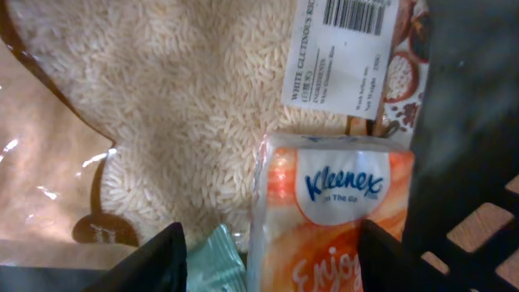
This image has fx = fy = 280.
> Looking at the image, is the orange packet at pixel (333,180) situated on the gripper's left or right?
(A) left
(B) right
B
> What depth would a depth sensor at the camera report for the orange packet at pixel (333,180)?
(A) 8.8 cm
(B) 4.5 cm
A
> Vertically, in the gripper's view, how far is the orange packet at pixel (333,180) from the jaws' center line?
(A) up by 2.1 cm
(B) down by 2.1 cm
A
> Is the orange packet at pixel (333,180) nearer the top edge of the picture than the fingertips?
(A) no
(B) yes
B
